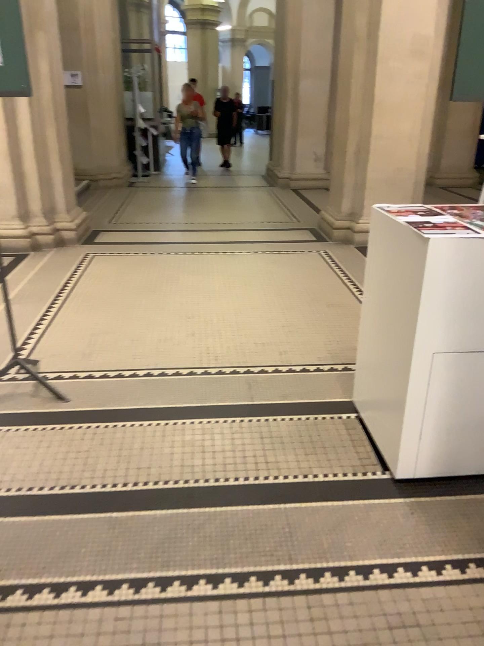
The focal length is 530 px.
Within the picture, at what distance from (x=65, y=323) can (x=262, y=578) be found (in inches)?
94.4

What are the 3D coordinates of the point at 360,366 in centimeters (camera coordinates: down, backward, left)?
(22, -240, -54)

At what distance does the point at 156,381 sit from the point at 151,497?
3.04ft

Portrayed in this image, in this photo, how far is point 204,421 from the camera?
8.35 feet

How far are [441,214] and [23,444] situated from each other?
2.00m

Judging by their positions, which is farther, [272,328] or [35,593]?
[272,328]

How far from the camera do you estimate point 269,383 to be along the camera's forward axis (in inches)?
113

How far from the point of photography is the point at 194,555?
1778 mm

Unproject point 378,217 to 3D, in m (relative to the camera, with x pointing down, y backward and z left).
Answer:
(-0.39, -2.10, -0.54)

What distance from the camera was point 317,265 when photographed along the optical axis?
490 cm

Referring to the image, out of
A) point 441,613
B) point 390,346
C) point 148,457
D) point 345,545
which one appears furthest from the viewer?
point 148,457

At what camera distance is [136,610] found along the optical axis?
5.19 feet

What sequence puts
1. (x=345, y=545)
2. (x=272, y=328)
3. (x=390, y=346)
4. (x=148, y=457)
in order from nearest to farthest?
(x=345, y=545) → (x=390, y=346) → (x=148, y=457) → (x=272, y=328)

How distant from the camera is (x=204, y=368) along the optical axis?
9.95ft

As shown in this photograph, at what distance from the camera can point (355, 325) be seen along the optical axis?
3637 millimetres

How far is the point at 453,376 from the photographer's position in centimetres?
193

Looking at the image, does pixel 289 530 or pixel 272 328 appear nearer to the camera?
pixel 289 530

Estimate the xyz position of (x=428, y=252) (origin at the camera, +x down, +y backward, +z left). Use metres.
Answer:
(-0.21, -1.75, -0.61)

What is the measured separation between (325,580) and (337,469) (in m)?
0.58

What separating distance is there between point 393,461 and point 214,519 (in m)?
0.73

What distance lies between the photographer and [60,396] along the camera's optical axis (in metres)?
2.73

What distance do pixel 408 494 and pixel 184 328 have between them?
1916 mm
